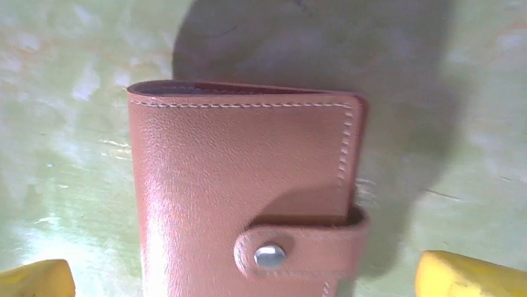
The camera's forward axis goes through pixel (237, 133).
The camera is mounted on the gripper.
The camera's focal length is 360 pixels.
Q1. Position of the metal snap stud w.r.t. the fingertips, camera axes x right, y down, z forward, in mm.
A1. [9, 3, 23]

